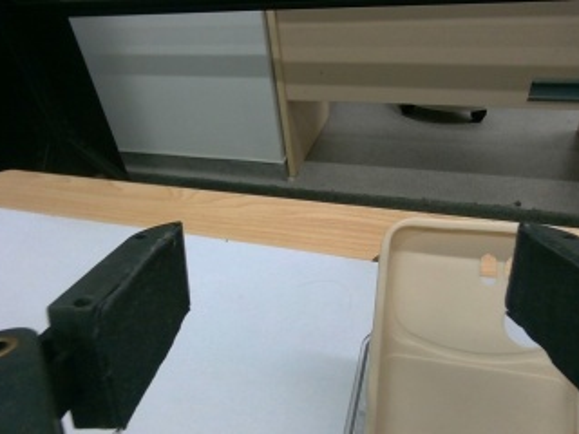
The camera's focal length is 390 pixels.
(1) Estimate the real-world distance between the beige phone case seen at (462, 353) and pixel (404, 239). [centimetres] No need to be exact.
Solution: Around 5 cm
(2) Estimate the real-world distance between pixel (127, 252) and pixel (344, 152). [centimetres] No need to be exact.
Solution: Around 169 cm
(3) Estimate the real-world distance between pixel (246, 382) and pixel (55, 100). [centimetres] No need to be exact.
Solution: Around 140 cm
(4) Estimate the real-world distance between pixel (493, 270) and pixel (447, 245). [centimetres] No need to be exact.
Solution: Around 2 cm
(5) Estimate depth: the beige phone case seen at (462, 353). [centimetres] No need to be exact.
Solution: Around 16 cm
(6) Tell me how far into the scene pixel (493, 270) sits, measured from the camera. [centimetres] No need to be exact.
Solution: Around 17 cm
